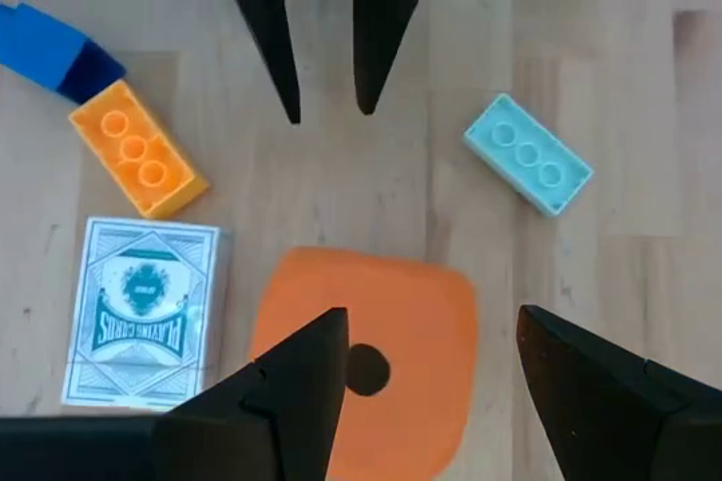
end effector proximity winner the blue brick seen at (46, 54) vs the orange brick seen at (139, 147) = The orange brick
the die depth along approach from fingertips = 1.1 inches
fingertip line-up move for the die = Left: 0.7 inches, down: 1.2 inches
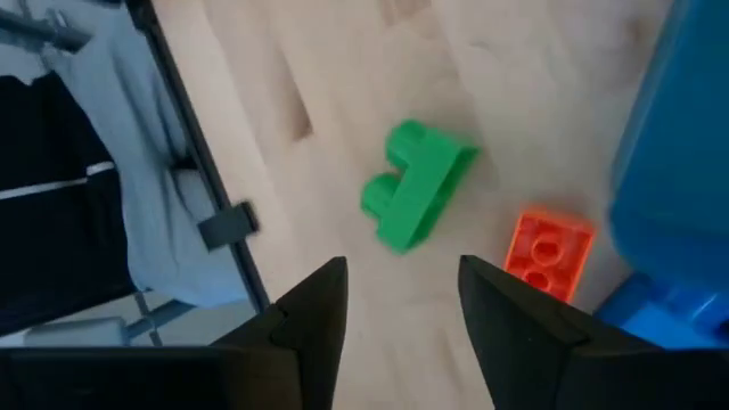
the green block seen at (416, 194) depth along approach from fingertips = 2.9 inches
